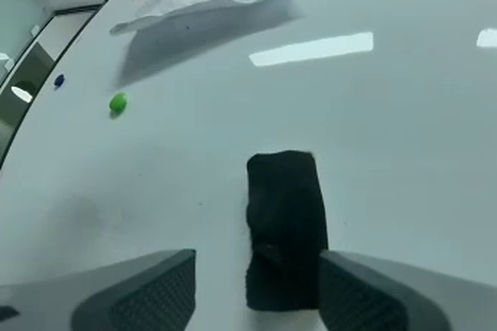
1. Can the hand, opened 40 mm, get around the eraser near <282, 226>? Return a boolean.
False
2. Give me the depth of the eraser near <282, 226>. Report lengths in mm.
I'd say 138 mm.
